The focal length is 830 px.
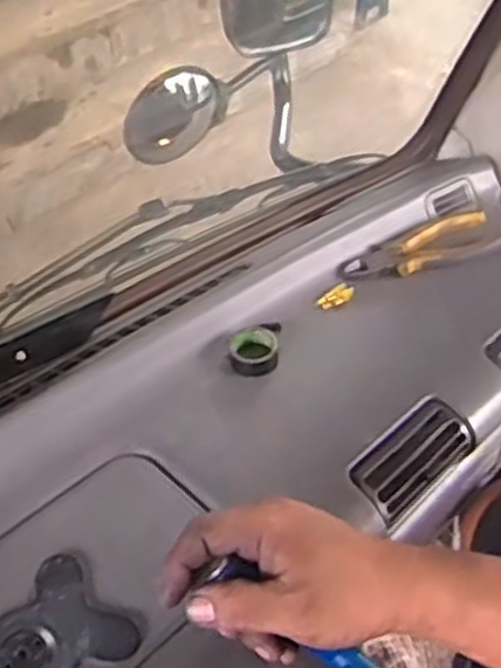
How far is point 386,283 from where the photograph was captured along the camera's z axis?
2.451ft

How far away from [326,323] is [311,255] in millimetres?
81

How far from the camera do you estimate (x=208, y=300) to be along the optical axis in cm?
74.6

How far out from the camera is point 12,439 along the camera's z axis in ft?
2.082

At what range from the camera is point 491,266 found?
75.3 cm

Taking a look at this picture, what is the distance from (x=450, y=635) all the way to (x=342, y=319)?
1.063 feet

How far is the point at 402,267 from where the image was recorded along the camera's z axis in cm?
75.1

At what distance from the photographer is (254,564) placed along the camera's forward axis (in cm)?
47.8

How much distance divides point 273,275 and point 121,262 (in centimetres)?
13.9

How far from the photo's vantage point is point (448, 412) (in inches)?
25.22

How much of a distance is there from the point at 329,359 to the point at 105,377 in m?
0.184

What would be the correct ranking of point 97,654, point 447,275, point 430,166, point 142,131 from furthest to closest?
point 142,131 → point 430,166 → point 447,275 → point 97,654

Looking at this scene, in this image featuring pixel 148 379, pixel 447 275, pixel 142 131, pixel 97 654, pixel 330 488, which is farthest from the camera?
pixel 142 131

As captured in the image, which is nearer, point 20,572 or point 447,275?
point 20,572

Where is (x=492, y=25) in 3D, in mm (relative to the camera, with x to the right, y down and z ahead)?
(234, -301, 778)

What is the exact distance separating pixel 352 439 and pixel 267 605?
0.667 feet

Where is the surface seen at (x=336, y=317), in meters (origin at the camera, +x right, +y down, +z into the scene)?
(0.076, -0.015, 0.731)

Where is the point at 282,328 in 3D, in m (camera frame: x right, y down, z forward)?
(0.028, -0.005, 0.715)

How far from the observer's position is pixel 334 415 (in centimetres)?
65.8

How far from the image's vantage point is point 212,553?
48.4 cm

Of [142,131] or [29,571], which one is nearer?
[29,571]

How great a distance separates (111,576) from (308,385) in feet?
0.695

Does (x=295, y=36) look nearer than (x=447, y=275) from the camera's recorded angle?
No
